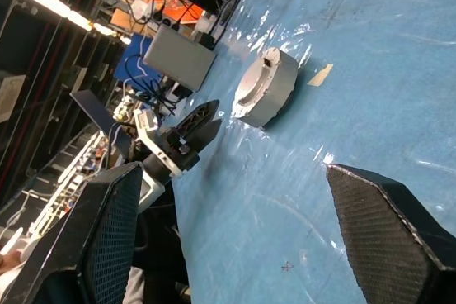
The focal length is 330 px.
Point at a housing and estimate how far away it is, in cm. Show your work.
Location: (268, 85)
Opposite edges: (245, 122), (285, 52)
Size in the image = sqrt((285 - 245)^2 + (122 - 52)^2) = 81 px
Actual size: about 8.4 cm
Depth = focal length * actual size / size in the image = 330 * 8.4 / 81 = 34.2 cm
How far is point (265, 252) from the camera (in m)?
0.263
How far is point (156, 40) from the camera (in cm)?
84.3
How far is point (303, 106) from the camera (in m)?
0.312
